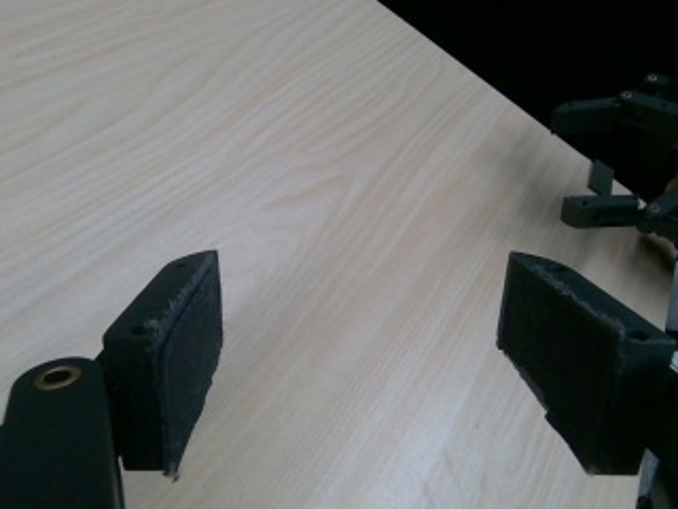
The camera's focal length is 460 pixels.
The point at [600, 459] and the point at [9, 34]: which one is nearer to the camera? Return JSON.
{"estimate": "point at [600, 459]"}
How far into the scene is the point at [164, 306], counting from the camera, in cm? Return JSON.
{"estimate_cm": 7.5}
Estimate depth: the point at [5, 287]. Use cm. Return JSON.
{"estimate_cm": 19.0}
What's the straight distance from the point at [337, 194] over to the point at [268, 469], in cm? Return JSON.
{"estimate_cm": 16.5}
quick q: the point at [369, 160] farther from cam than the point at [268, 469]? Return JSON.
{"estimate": true}
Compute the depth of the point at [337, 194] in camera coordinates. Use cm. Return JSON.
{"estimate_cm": 29.1}
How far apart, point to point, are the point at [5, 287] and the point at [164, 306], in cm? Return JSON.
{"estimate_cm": 16.2}
